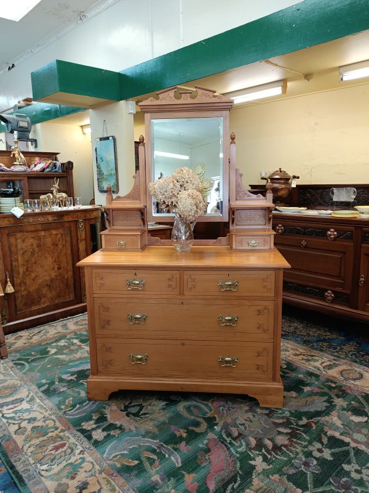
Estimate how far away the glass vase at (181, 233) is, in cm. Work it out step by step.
Opposite edges: (182, 217), (179, 252)
True span ≈ 25.1 cm
Span in the image = √((182 − 179)² + (252 − 217)²) = 35 px
Focal length ≈ 350 px
Distance = focal length × true span / span in the image = 350 × 25.1 / 35 = 251.0 cm
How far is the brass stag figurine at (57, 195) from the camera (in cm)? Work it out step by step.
Opposite edges: (57, 178), (56, 206)
True span ≈ 32.4 cm
Span in the image = √((57 − 56)² + (206 − 178)²) = 28 px
Distance = focal length × true span / span in the image = 350 × 32.4 / 28 = 405.0 cm
